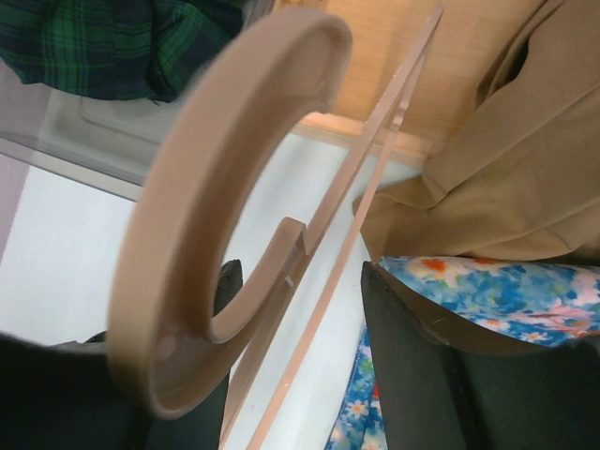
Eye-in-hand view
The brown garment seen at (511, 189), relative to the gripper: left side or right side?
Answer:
Right
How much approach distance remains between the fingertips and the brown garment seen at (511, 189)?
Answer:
Approx. 9.2 cm
